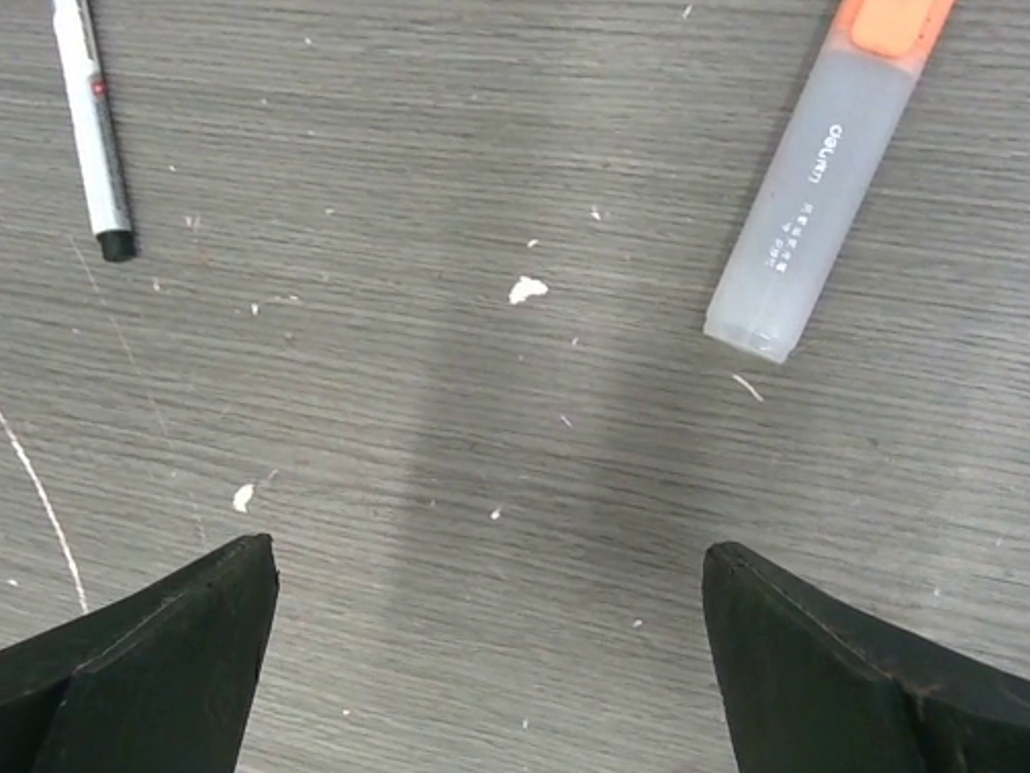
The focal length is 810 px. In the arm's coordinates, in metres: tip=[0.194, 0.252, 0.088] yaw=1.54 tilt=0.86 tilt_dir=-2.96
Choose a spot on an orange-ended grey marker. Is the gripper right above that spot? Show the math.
Orange-ended grey marker: pixel (898, 3)
Spot straight below the gripper: (557, 515)
Error right in the picture ≈ 0.082 m
Error up in the picture ≈ 0.121 m
Picture right, in the arm's axes = (cos(yaw), sin(yaw)) = (cos(1.54), sin(1.54)) = (0.031, 1.000)
Picture up, in the arm's axes = (-sin(yaw), cos(yaw)) = (-1.000, 0.031)
Move = error right × picture right + error up × picture up = 0.082 × (0.031, 1.000) + 0.121 × (-1.000, 0.031) = (-0.118, 0.086) m
New position = tip + move = (0.194, 0.252) + (-0.118, 0.086) = (0.076, 0.338) m
Length of the move = √((-0.118)² + 0.086²) = 0.146 m
Lined up (within 0.02 m)? 0.146 ≥ 0.02, so no
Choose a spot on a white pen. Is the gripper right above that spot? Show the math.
White pen: pixel (84, 82)
Spot straight below the gripper: (557, 515)
Error right in the picture ≈ -0.140 m
Error up in the picture ≈ 0.128 m
Picture right, in the arm's axes = (cos(yaw), sin(yaw)) = (cos(1.54), sin(1.54)) = (0.031, 1.000)
Picture up, in the arm's axes = (-sin(yaw), cos(yaw)) = (-1.000, 0.031)
Move = error right × picture right + error up × picture up = -0.140 × (0.031, 1.000) + 0.128 × (-1.000, 0.031) = (-0.132, -0.136) m
New position = tip + move = (0.194, 0.252) + (-0.132, -0.136) = (0.062, 0.116) m
Length of the move = √((-0.132)² + (-0.136)²) = 0.190 m
Lined up (within 0.02 m)? 0.190 ≥ 0.02, so no
